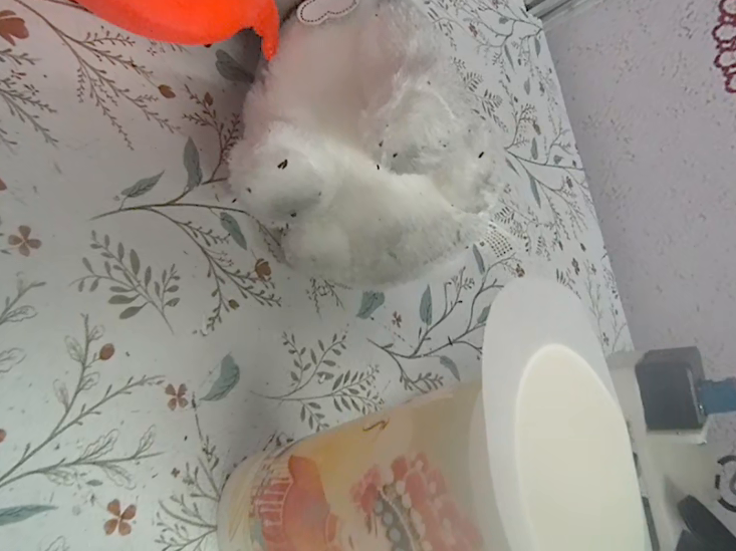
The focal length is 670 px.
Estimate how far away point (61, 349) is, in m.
0.28
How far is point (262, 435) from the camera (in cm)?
33.9
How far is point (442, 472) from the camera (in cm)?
22.8
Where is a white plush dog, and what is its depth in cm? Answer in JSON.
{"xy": [390, 210], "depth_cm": 35.6}
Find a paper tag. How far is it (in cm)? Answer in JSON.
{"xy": [329, 1], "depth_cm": 36.4}
